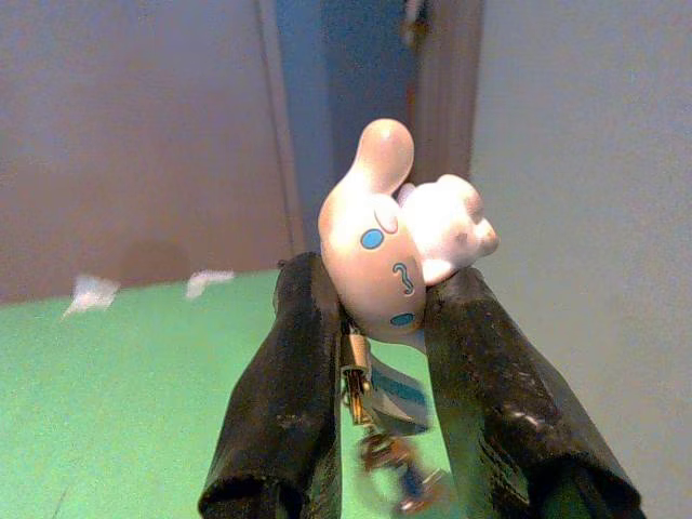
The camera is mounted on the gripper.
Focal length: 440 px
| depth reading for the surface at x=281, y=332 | 7.0 cm |
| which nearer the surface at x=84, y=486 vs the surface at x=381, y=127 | the surface at x=381, y=127 |
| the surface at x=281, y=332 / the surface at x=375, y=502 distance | 21.1 cm |
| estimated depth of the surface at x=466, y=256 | 8.5 cm |
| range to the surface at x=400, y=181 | 8.8 cm |
